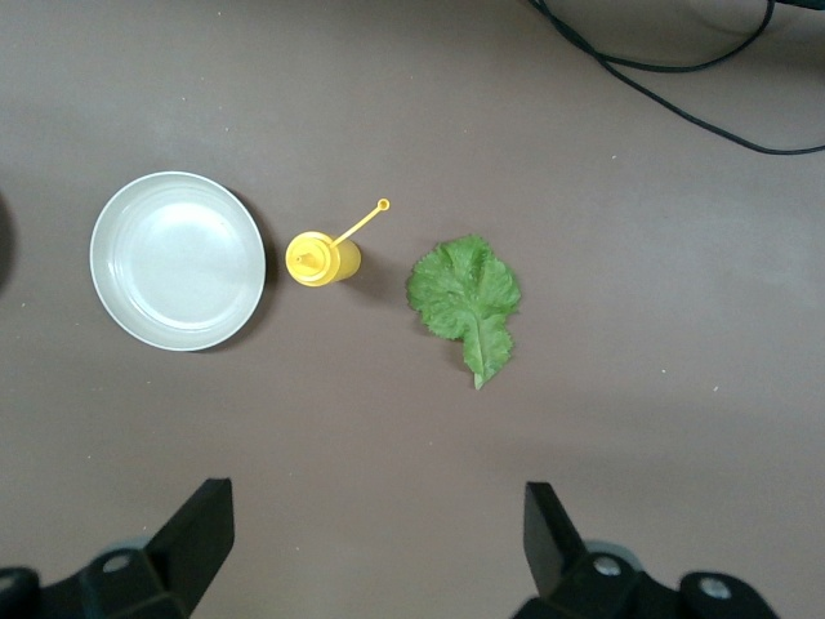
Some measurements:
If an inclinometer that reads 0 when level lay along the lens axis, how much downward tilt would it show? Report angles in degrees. 84
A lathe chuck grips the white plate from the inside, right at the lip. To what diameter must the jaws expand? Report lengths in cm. 19
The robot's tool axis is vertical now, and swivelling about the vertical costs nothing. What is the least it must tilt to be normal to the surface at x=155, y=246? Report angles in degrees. 2
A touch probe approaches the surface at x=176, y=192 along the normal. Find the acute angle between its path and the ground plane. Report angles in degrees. 67
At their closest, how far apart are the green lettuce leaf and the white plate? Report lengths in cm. 16
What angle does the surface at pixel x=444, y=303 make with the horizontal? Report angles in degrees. 13
